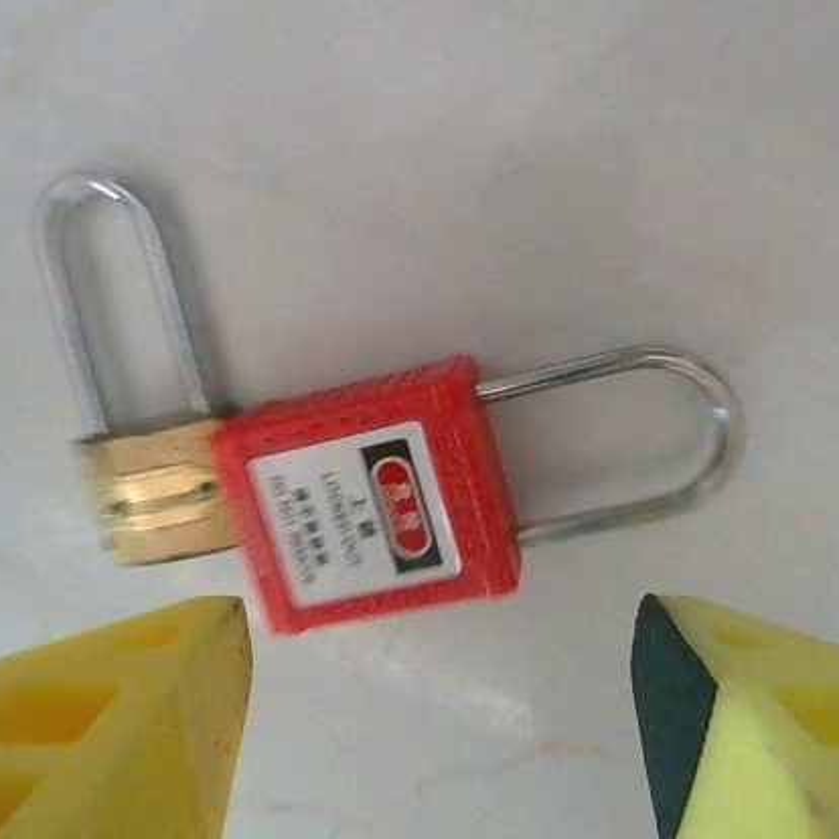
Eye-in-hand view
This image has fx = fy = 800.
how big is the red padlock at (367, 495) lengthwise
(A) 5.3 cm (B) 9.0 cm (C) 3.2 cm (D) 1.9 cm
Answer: B
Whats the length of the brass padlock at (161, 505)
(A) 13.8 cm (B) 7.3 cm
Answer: B
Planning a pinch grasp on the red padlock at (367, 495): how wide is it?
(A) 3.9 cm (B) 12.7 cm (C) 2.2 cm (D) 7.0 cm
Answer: A
